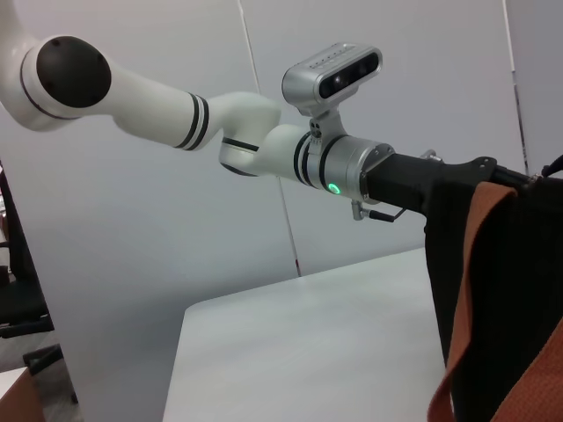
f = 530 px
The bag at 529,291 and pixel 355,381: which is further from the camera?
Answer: Pixel 355,381.
